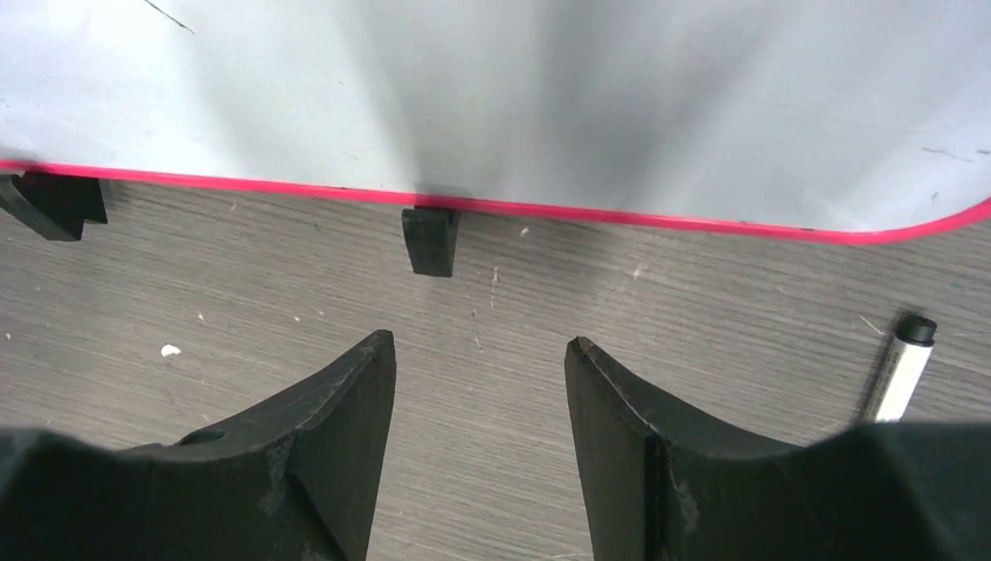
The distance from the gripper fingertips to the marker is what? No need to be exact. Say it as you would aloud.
fifteen centimetres
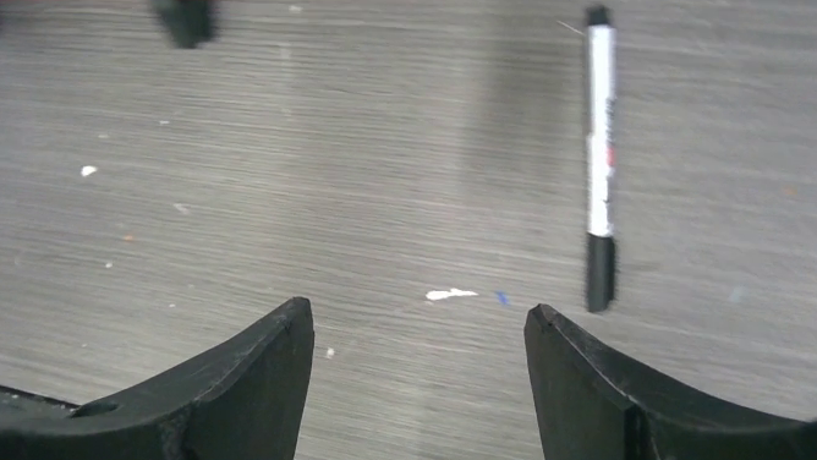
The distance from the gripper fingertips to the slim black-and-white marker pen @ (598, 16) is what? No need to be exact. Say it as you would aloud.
sixteen centimetres
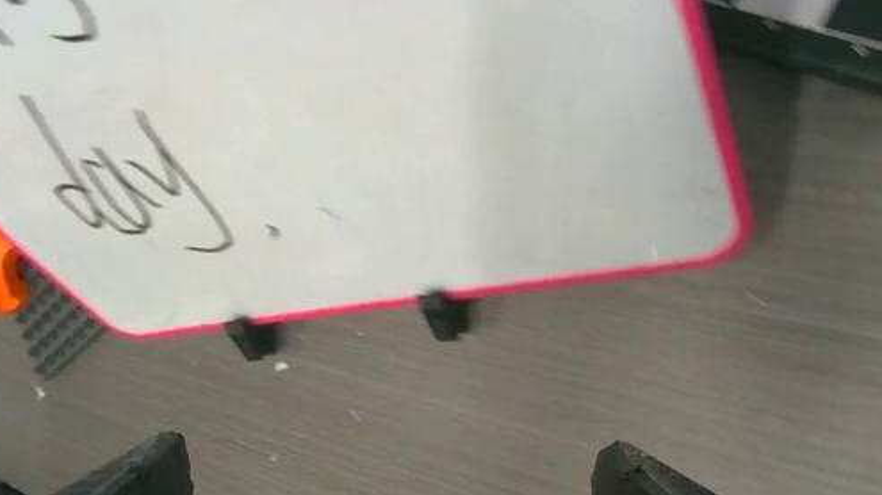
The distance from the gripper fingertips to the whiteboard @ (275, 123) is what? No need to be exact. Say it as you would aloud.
twenty-three centimetres
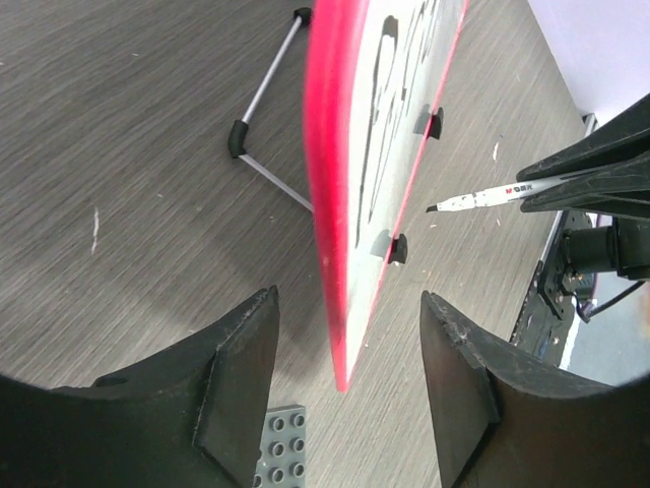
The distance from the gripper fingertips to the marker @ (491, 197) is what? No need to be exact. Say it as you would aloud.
fourteen centimetres
